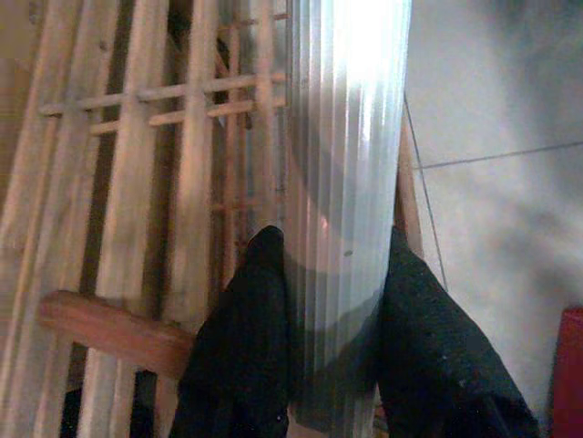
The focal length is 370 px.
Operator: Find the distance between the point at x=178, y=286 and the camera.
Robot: The depth is 19 centimeters.
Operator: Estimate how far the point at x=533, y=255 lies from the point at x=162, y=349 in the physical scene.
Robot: I get 60 centimeters.
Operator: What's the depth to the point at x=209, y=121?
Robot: The point at x=209, y=121 sits about 22 centimeters away.
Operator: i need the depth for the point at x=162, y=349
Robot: Somewhere near 16 centimeters.
